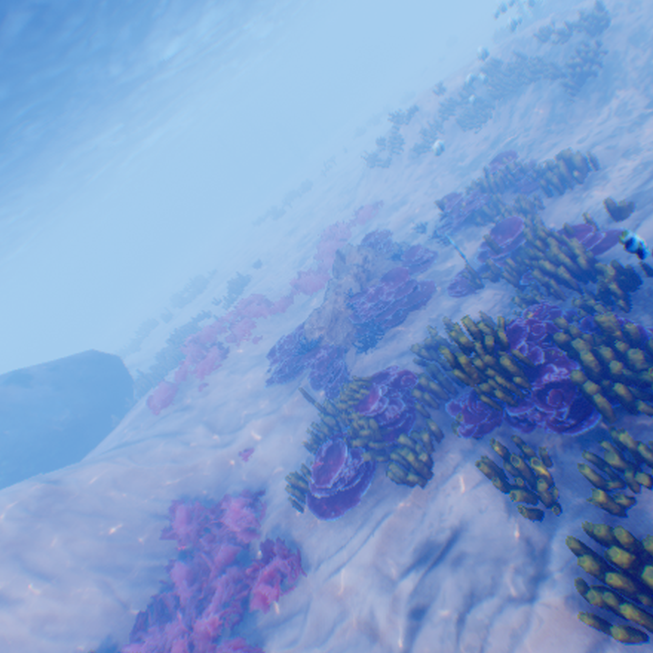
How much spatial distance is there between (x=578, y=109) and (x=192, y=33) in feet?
78.1

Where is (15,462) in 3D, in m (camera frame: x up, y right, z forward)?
(-5.44, -12.47, 19.30)

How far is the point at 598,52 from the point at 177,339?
2335 cm

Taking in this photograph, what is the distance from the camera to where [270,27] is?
4762 centimetres

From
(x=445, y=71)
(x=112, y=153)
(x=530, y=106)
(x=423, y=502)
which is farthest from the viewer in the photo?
(x=112, y=153)

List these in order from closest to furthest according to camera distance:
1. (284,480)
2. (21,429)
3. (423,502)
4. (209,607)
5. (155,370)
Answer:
1. (423,502)
2. (209,607)
3. (284,480)
4. (21,429)
5. (155,370)

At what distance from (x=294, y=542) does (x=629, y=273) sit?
769 cm

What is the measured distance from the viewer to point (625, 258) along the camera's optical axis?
319 inches

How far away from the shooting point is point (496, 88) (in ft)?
61.7

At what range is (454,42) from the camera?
4791 centimetres

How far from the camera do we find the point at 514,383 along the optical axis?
22.9 ft

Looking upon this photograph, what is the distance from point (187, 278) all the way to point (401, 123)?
31.7 m

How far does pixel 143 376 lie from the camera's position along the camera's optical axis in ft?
78.9

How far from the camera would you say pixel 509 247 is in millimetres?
11027

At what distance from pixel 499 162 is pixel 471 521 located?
11174 millimetres

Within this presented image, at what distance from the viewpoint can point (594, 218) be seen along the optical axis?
10.2 meters

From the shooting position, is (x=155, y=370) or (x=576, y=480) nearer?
(x=576, y=480)

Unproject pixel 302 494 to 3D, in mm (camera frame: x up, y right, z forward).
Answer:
(-3503, -502, 9942)

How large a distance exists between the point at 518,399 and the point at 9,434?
66.9 ft

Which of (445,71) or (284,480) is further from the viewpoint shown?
(445,71)

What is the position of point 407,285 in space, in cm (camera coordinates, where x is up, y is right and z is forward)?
(112, 221, 1287)

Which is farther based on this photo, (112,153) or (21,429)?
(112,153)

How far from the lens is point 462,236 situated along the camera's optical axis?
1440 cm
